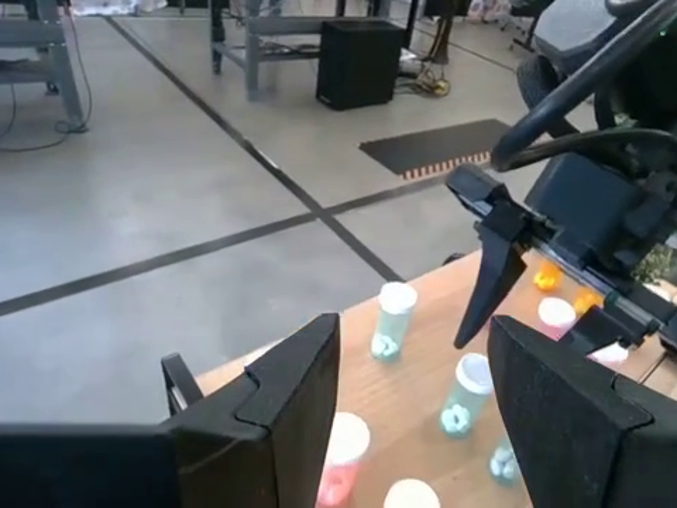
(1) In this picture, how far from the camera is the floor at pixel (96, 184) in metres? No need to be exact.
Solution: around 2.3m
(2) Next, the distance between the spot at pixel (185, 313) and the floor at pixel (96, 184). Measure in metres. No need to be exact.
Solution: around 1.0m
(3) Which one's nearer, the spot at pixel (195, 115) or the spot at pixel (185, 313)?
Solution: the spot at pixel (185, 313)
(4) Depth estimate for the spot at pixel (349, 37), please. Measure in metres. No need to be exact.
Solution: around 3.1m
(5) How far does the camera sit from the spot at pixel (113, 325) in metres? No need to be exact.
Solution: around 1.6m
